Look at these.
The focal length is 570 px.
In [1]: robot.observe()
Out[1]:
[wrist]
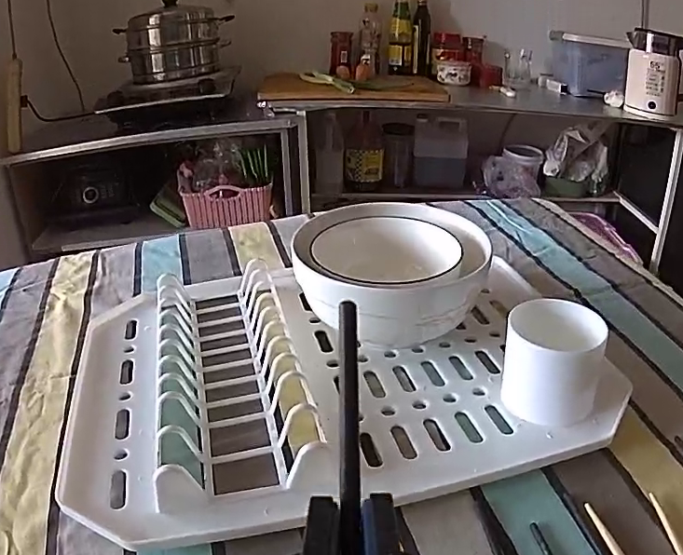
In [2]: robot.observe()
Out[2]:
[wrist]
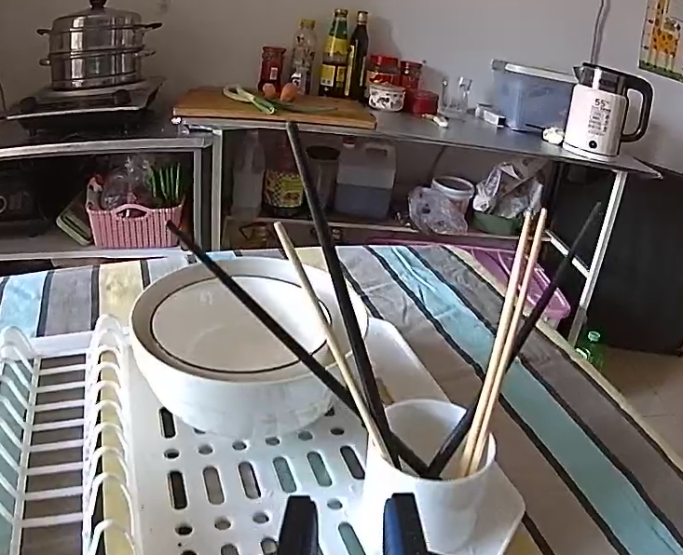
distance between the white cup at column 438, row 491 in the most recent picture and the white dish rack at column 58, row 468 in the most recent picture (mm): 233
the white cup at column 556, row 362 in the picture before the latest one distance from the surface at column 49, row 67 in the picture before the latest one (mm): 1592
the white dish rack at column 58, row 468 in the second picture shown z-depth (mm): 314
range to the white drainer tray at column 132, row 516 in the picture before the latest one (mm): 287
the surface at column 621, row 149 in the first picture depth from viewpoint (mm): 1680
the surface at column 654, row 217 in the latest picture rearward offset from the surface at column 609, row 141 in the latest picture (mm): 408
